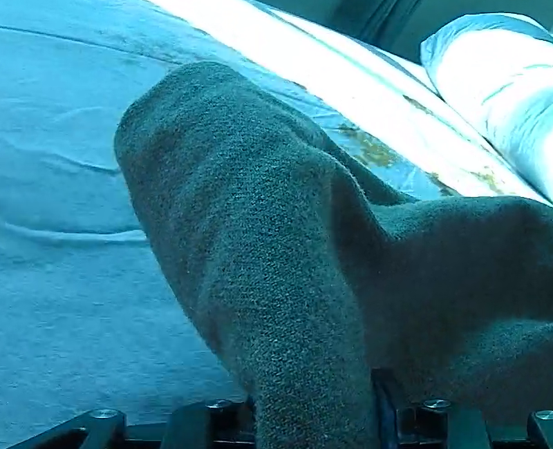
At what distance from the camera does pixel (278, 249) appear?
Answer: 0.130 m
Which of pixel (180, 367) and pixel (390, 18) is the camera farther from?
Answer: Pixel (390, 18)
Please identify which of pixel (310, 255) and pixel (189, 27) is nearest the camera.
Answer: Pixel (310, 255)
Tell which is farther away: pixel (69, 132) or pixel (411, 22).
Answer: Pixel (411, 22)
How long would a straight line from pixel (69, 132) to pixel (278, 249) be?
Answer: 0.244 m
